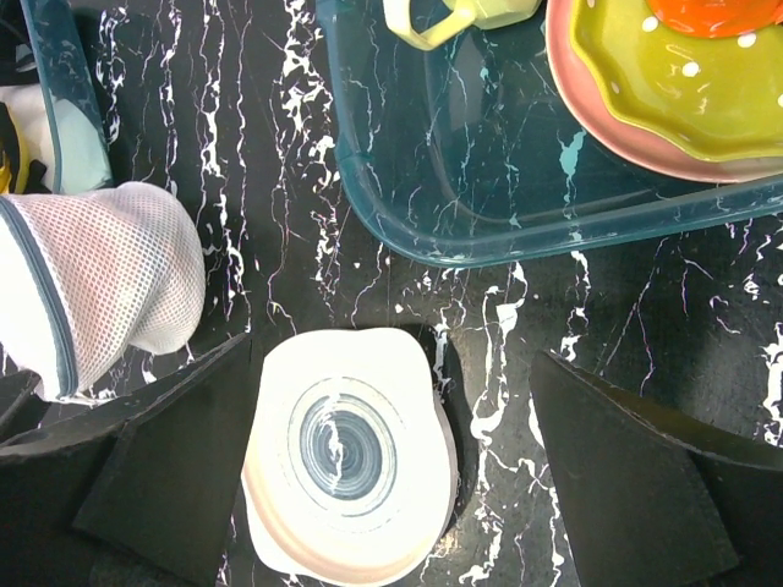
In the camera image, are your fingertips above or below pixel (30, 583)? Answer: above
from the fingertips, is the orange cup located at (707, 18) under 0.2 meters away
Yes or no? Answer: no
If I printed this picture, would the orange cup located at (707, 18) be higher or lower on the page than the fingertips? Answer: higher
